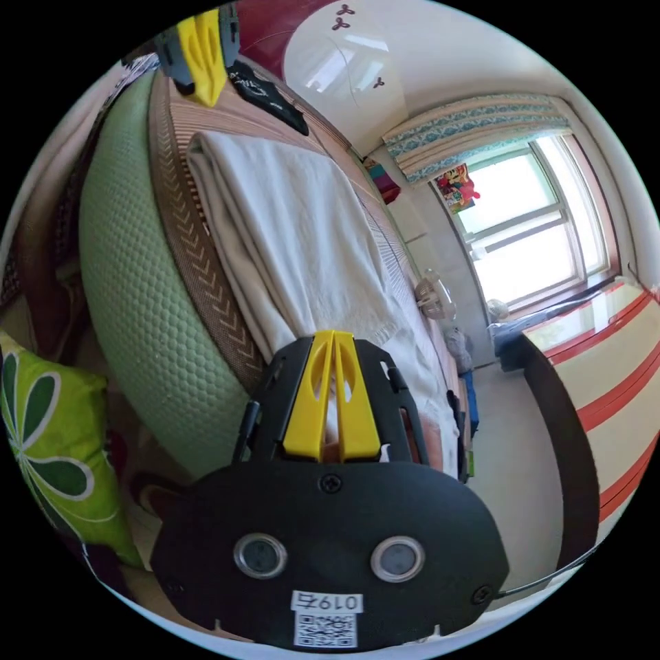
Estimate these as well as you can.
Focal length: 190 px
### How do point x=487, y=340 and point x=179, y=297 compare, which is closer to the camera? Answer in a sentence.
Point x=179, y=297 is closer.

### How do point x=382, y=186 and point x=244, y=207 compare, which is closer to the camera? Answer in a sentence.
Point x=244, y=207 is closer.

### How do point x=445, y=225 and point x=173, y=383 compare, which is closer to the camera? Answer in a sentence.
Point x=173, y=383 is closer.

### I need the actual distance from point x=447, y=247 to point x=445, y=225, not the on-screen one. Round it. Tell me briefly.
Roughly 27 centimeters in a straight line.

